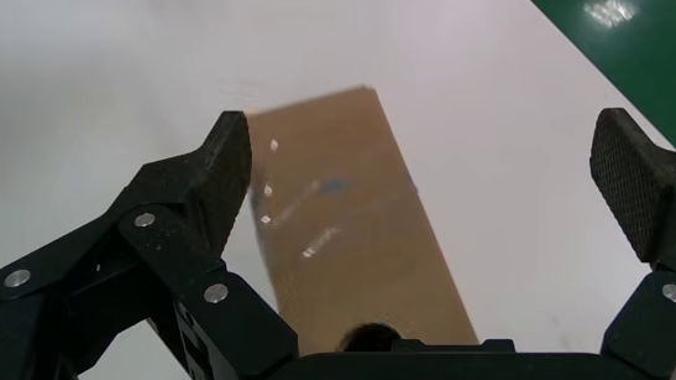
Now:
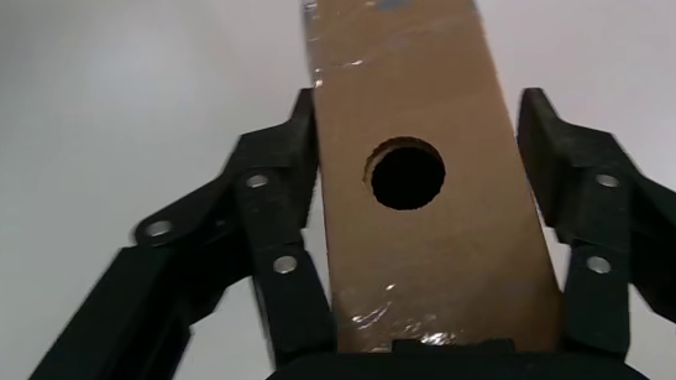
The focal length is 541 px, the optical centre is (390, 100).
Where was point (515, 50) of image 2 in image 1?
[466, 159]
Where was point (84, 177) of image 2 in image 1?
hidden
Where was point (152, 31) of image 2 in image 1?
[108, 142]
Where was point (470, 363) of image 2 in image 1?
on the gripper
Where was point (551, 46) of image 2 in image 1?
[500, 155]
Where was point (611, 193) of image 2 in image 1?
on the gripper
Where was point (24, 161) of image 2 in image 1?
out of view
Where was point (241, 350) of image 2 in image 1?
out of view
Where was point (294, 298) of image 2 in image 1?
on the gripper
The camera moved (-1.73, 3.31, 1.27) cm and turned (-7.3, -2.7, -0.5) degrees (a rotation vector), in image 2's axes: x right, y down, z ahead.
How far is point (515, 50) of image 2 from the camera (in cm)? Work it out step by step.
Same point in image 1: (466, 159)
Lens distortion: small
Corrected for the turn = (466, 159) rotated by (7.3, 2.7, 0.5) degrees = (491, 91)
Parallax in y = 91 − 50 = 41 px
Pixels from centre = 91 − 100 = -9 px
Depth = (focal length × move down − pixels from centre × move ahead) ÷ parallax = (541 × 3.31 − (-9) × 1.27) ÷ 41 = (1790.71 − (-11.43)) ÷ 41 = 1802.14 ÷ 41 = 44.0 cm
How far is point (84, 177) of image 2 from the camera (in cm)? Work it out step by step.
Same point in image 1: hidden, so can't triangulate
Estimated depth ≈ 39.7 cm
